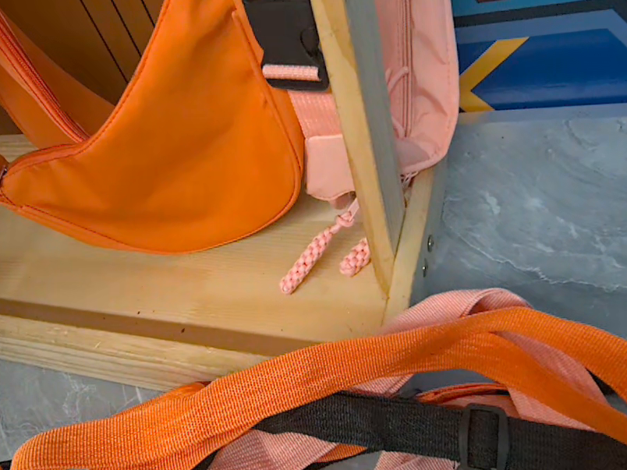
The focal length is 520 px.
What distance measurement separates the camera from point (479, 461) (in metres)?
0.251

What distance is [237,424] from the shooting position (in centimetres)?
24.6

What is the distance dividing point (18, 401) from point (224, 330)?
189 millimetres

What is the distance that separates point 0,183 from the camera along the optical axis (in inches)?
16.70

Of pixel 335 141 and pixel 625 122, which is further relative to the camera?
pixel 625 122

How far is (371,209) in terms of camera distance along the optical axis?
0.332 meters

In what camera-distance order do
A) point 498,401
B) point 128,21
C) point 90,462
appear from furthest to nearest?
1. point 128,21
2. point 498,401
3. point 90,462

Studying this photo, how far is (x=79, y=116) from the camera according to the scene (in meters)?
0.390

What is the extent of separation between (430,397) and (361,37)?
6.98 inches

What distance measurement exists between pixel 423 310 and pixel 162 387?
0.211 meters

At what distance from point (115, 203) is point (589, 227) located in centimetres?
36.1

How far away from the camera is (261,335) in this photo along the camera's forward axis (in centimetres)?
40.5

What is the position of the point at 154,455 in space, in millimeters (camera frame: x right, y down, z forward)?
(-75, 97, 237)

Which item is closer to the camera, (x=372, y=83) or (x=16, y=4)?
(x=372, y=83)

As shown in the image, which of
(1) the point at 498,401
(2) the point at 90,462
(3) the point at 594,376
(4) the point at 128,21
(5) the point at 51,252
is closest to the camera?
(2) the point at 90,462

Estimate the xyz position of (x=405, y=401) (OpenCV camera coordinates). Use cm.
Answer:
(4.7, 8.2, 27.4)

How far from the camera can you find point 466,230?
430 millimetres

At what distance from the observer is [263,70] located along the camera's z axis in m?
0.307

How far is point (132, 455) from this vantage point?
0.237m

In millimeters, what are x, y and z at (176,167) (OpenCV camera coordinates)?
(-99, -44, 376)

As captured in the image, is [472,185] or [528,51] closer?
[472,185]

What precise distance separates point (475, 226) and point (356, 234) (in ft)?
0.316

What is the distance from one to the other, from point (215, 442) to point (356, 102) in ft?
0.571
